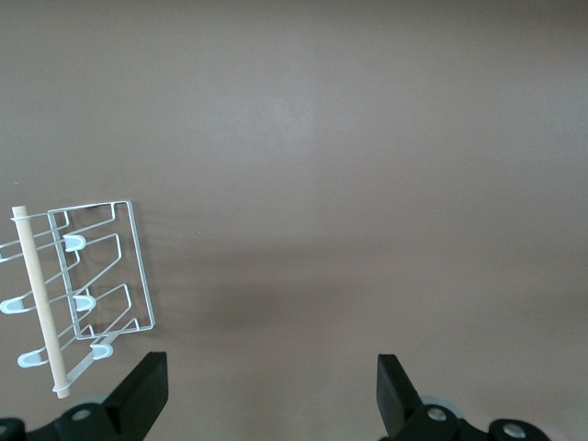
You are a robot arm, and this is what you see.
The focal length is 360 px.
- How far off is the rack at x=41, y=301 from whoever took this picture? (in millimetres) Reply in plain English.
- Maybe 441 mm.
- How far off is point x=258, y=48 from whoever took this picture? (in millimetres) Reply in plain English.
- Maybe 567 mm.
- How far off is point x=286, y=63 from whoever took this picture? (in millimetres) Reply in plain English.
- Maybe 574 mm.
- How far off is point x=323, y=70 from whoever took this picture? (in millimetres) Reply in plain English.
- Maybe 579 mm.
